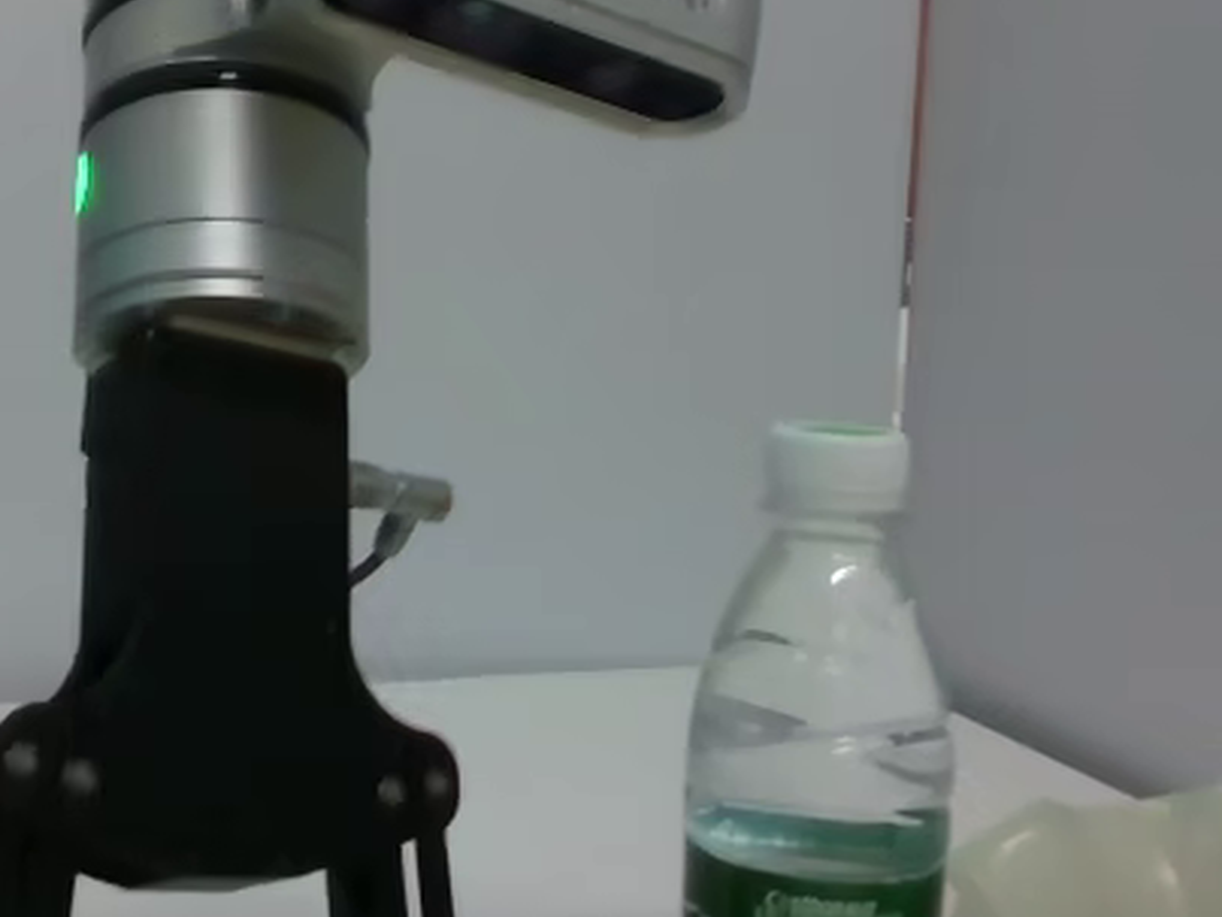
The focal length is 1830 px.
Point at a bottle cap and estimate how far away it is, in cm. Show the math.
Location: (824, 467)
Edge pixels: (765, 466), (907, 472)
Size in the image = sqrt((907 - 765)^2 + (472 - 466)^2) = 142 px
Actual size: about 3.1 cm
Depth = focal length * actual size / size in the image = 1830 * 3.1 / 142 = 40.0 cm
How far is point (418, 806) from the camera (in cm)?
32.2
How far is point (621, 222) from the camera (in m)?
0.880
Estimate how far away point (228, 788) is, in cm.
29.9
